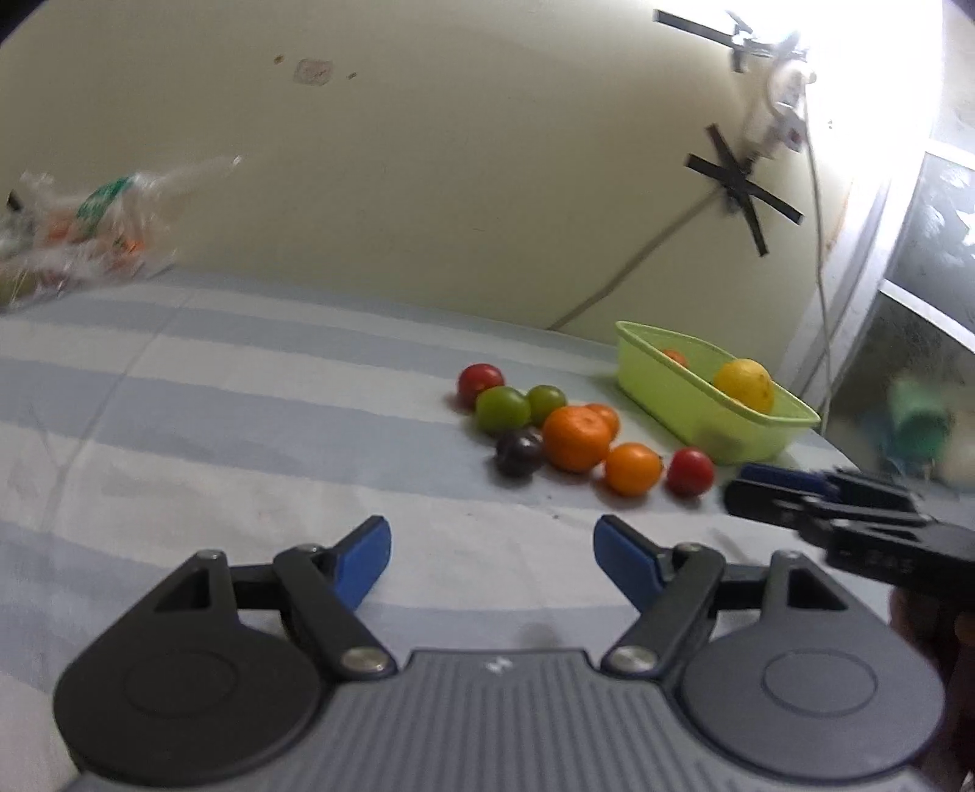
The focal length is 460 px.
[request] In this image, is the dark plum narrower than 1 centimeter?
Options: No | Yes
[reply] No
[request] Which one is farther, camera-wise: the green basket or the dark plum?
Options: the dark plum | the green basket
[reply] the green basket
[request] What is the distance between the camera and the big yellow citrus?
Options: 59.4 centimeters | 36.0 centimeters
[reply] 36.0 centimeters
